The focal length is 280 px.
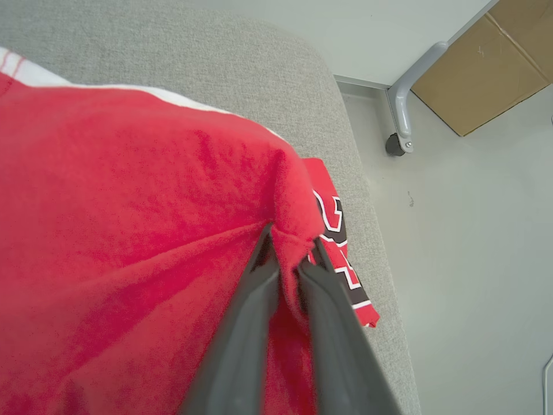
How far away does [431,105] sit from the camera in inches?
36.17

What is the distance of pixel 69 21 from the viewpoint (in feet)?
0.652

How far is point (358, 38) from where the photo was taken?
24.99 inches

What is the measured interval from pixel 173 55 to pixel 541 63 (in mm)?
907

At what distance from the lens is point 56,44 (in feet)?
0.617

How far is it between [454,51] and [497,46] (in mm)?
98

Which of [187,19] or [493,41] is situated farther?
[493,41]

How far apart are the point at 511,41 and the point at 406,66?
0.250 m

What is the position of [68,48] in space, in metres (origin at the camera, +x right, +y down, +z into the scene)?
(-0.144, -0.110, 0.191)

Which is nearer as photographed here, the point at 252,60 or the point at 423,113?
the point at 252,60

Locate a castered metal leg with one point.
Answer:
[399, 116]

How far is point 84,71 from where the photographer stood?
18.9cm

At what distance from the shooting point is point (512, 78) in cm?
73.9

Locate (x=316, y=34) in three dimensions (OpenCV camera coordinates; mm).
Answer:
(87, -374, 606)

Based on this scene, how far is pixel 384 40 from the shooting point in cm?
65.1

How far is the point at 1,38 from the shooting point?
0.572 feet

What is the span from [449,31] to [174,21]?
693 millimetres

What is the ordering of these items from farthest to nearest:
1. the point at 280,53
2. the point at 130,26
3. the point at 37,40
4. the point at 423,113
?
the point at 423,113 → the point at 280,53 → the point at 130,26 → the point at 37,40
